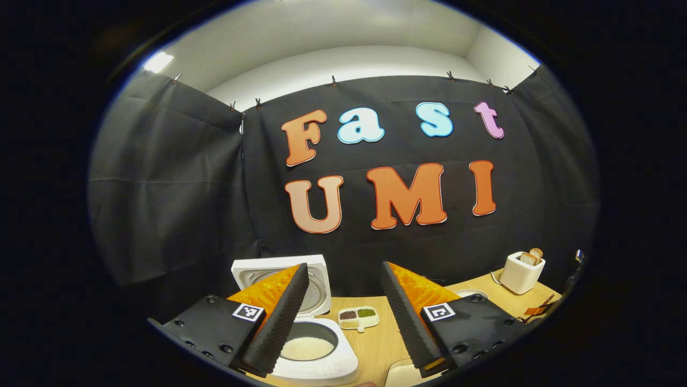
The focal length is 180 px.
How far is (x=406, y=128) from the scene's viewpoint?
753 mm

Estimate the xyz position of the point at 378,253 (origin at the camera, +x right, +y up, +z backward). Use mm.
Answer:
(168, -329, -783)

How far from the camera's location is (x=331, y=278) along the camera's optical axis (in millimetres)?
845

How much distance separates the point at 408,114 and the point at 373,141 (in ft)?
0.84

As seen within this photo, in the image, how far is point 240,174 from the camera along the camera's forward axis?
37.27 inches

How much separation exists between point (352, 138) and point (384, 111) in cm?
24.5

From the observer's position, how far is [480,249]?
1.915ft

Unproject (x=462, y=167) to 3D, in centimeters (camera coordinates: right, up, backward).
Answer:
(56.7, 14.8, -66.9)

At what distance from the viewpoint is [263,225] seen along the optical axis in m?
0.96

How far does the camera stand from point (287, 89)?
0.96 metres

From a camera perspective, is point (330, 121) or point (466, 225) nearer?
point (466, 225)

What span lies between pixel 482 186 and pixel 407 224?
42.7 centimetres

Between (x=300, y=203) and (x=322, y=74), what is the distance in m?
1.03

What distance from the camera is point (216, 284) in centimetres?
56.3

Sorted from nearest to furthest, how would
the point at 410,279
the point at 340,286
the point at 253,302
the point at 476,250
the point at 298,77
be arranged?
the point at 253,302, the point at 410,279, the point at 476,250, the point at 340,286, the point at 298,77

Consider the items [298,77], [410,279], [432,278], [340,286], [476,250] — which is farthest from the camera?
[298,77]

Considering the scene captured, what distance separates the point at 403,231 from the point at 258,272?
2.089 feet

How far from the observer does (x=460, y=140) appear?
680 millimetres

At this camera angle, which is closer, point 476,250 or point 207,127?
point 476,250

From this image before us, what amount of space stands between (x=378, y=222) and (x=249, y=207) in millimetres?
779

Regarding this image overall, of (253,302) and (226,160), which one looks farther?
(226,160)

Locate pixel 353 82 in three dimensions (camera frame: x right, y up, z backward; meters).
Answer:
(0.063, 0.787, -0.847)

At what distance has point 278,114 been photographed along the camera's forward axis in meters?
0.94
